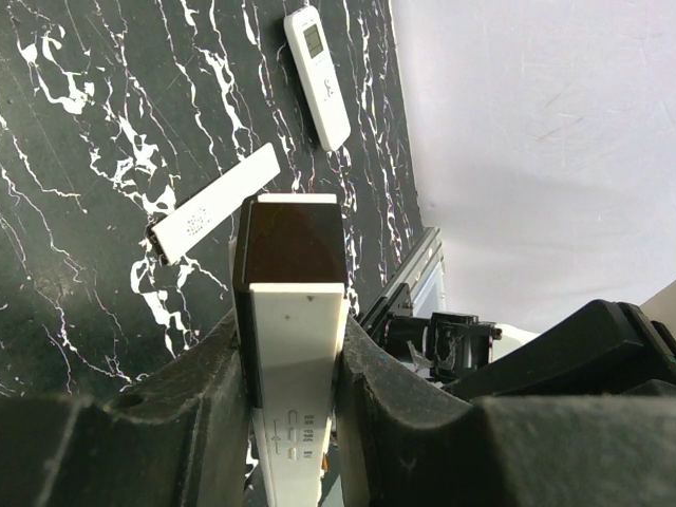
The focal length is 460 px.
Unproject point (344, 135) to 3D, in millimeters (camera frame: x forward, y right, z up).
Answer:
(482, 6, 123)

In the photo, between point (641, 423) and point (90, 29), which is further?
point (90, 29)

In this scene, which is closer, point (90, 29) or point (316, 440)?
point (316, 440)

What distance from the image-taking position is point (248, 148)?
14.78 inches

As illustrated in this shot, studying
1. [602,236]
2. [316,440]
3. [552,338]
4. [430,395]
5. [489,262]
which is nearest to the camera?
[430,395]

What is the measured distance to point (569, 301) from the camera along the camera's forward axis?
798 millimetres

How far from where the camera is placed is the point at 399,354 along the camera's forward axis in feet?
1.971

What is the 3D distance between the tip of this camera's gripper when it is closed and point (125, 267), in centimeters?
16.8

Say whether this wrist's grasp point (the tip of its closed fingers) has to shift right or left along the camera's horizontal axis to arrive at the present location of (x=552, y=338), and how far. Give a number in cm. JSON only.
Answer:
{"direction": "right", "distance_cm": 10.2}

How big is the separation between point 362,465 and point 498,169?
29.45 inches

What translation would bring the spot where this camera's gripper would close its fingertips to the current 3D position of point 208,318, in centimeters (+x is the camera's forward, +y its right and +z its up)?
(18.8, -8.2, -3.0)

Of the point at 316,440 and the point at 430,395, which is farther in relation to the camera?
the point at 316,440

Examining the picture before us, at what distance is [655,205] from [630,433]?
0.781 meters

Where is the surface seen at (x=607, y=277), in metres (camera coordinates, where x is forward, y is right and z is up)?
(0.754, 0.424, -0.038)

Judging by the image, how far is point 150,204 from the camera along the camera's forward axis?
11.28 inches

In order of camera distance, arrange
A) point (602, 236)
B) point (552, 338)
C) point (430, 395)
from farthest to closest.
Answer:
point (602, 236), point (552, 338), point (430, 395)

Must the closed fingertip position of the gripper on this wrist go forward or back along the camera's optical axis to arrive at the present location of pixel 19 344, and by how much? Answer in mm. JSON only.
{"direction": "forward", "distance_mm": 66}

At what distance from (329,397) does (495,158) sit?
0.701m

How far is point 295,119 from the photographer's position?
1.432 feet

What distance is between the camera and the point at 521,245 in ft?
2.601

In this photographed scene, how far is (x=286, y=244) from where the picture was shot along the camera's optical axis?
98mm

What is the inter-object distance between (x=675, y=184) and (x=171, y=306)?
2.258ft

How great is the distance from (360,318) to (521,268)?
374mm

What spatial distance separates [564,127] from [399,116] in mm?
236

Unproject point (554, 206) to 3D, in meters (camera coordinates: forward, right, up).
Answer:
(0.742, 0.336, 0.073)

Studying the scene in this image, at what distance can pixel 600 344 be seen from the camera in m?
0.179

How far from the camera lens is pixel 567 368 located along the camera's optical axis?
0.600ft
